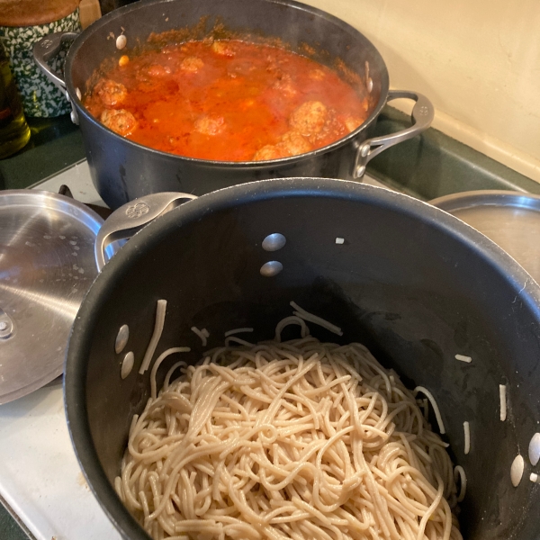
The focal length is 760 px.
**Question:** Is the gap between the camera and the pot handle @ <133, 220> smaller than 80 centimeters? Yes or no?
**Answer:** Yes.

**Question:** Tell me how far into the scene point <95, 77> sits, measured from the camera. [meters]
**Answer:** 0.818 meters.

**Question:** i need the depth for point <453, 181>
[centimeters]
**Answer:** 83.2 centimeters.

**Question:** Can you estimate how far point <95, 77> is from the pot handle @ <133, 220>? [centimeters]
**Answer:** 32.0 centimeters.

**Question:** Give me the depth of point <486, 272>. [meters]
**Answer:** 0.529 meters.

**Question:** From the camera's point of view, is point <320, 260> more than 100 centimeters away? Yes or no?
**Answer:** No.

